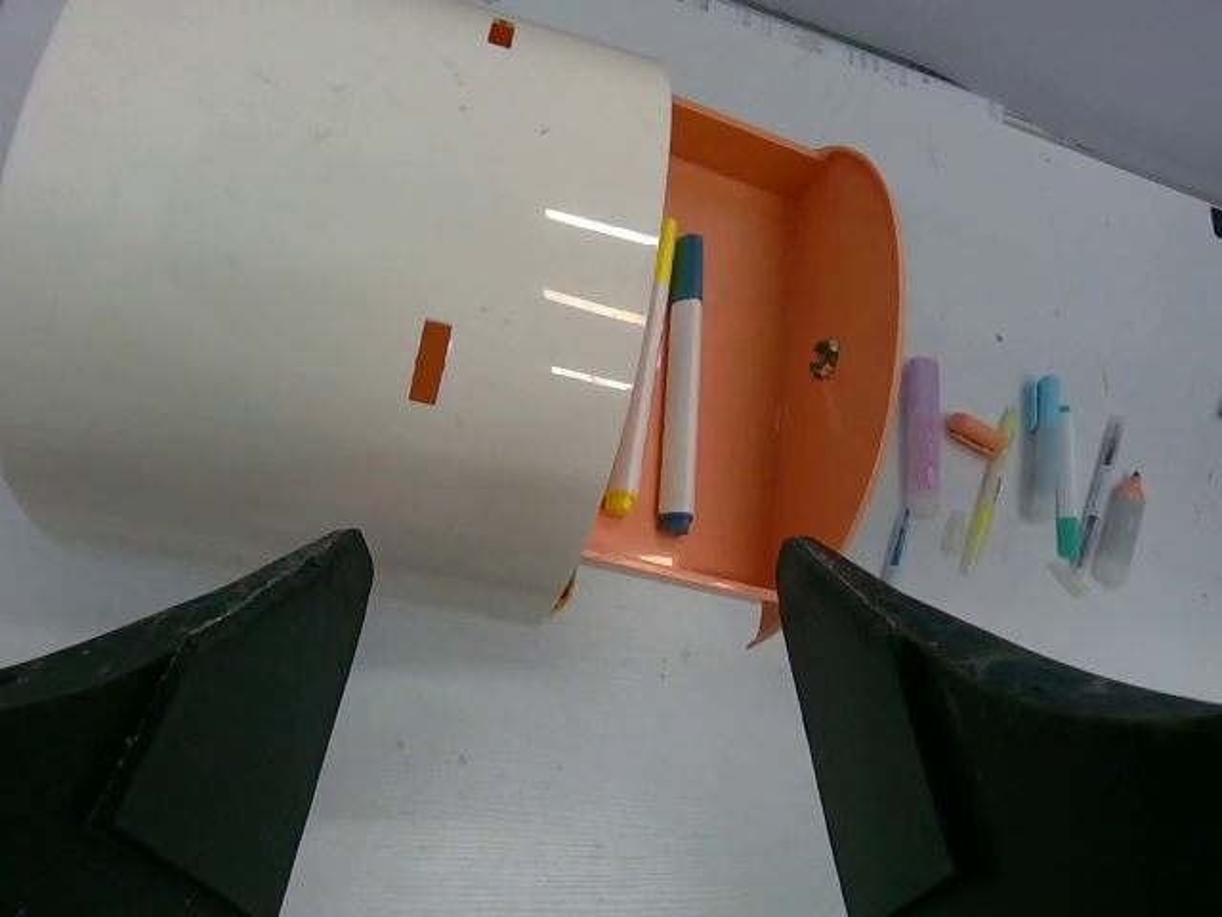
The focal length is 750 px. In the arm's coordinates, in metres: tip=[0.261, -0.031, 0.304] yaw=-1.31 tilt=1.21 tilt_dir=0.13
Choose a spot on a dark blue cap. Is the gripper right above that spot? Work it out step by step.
Dark blue cap: at (690, 249)
Where the gripper would land: (465, 614)
Error right in the picture ≈ 0.079 m
Error up in the picture ≈ 0.146 m
Picture right, in the arm's axes = (cos(yaw), sin(yaw)) = (cos(-1.31), sin(-1.31)) = (0.258, -0.966)
Picture up, in the arm's axes = (-sin(yaw), cos(yaw)) = (0.966, 0.258)
Move = error right × picture right + error up × picture up = 0.079 × (0.258, -0.966) + 0.146 × (0.966, 0.258) = (0.161, -0.039) m
Goal = tip + move = (0.261, -0.031) + (0.161, -0.039) = (0.422, -0.070) m
Length of the move = √(0.161² + (-0.039)²) = 0.166 m
Lined up (within 0.02 m)? 0.166 ≥ 0.02, so no
